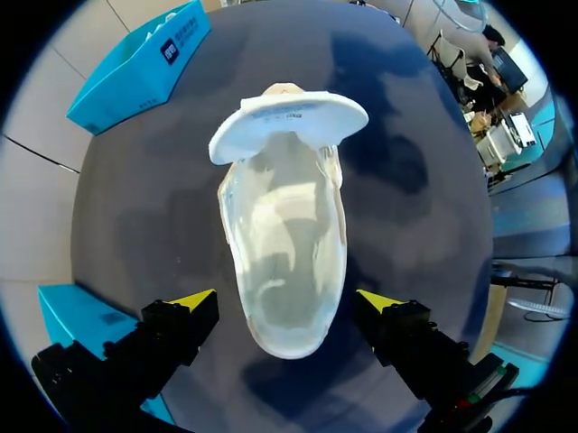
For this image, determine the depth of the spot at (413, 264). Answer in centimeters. about 21.0 centimeters
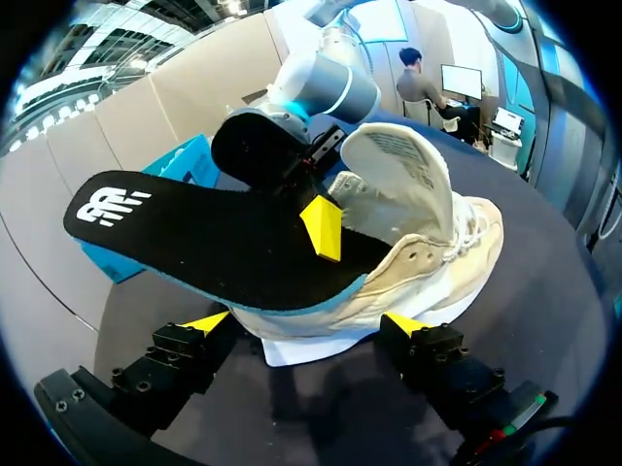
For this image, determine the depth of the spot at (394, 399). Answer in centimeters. about 11.8 centimeters
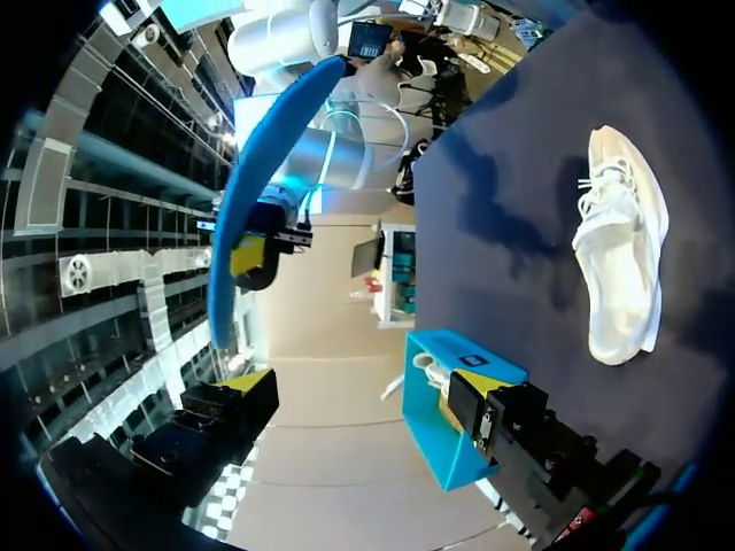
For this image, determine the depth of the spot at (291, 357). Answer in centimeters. about 269.9 centimeters
